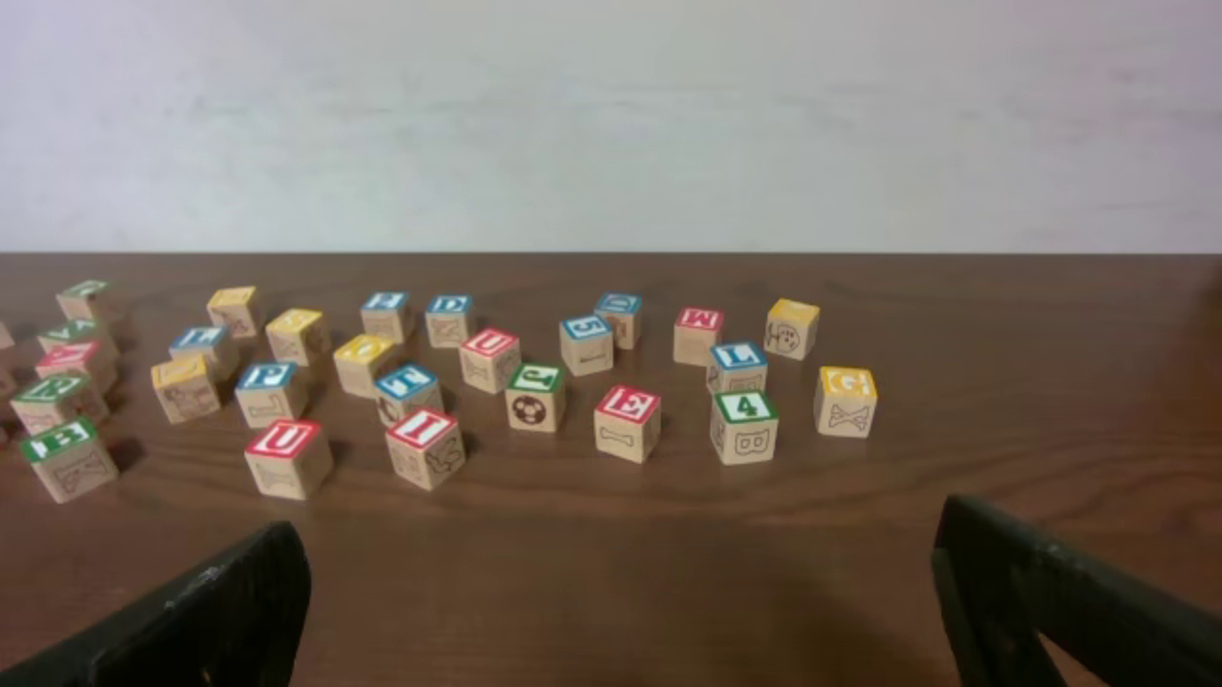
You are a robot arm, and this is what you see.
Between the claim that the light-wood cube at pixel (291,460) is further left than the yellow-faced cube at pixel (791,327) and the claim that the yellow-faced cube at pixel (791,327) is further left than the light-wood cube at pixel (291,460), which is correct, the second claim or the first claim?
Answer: the first claim
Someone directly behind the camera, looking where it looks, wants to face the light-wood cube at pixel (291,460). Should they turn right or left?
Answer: left
